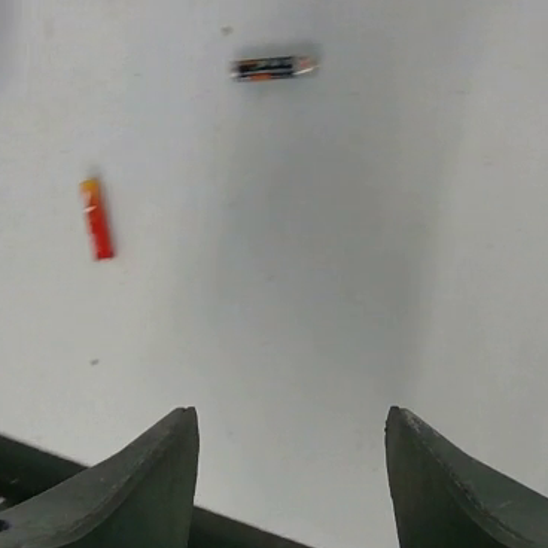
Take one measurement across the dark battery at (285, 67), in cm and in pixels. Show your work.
Physical size ≈ 4.3 cm
Opposite edges: (231, 71), (316, 65)
Size in pixels = √((316 - 231)² + (71 - 65)²) = 85 px
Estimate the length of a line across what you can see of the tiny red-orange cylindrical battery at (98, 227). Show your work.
Physical size ≈ 4.3 cm
Opposite edges: (89, 179), (104, 257)
Size in pixels = √((104 - 89)² + (257 - 179)²) = 79 px
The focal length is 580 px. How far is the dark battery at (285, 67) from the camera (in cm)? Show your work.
Depth = focal length × physical size / size in pixels = 580 × 4.3 / 85 = 29.3 cm
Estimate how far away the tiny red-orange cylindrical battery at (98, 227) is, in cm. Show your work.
Depth = focal length × physical size / size in pixels = 580 × 4.3 / 79 = 31.6 cm
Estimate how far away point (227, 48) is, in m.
0.290
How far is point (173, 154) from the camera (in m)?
0.304
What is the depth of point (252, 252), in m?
0.299
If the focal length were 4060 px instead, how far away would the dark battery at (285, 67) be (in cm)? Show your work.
Depth = focal length × physical size / size in pixels = 4060 × 4.3 / 85 = 205.4 cm
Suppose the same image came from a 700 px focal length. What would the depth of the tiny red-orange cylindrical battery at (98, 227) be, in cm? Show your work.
Depth = focal length × physical size / size in pixels = 700 × 4.3 / 79 = 38.1 cm
